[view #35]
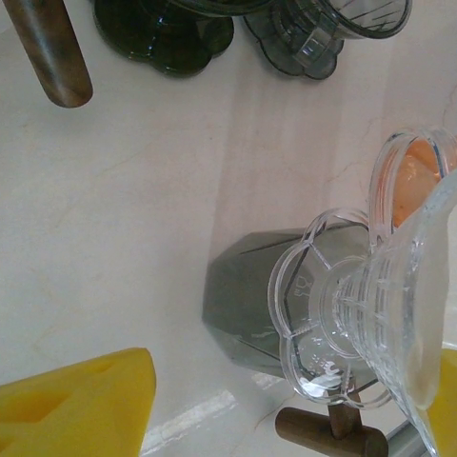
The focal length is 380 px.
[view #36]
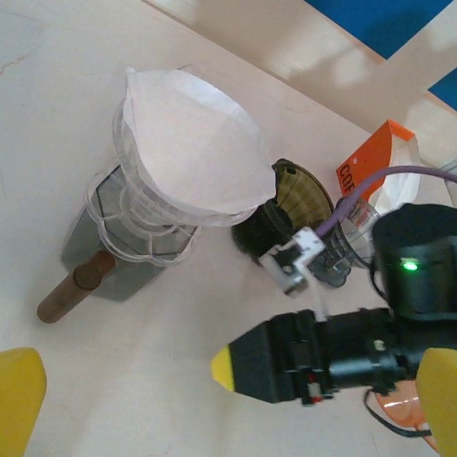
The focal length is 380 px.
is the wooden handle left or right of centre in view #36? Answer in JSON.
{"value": "left"}
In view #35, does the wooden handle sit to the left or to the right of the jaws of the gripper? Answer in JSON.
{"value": "right"}
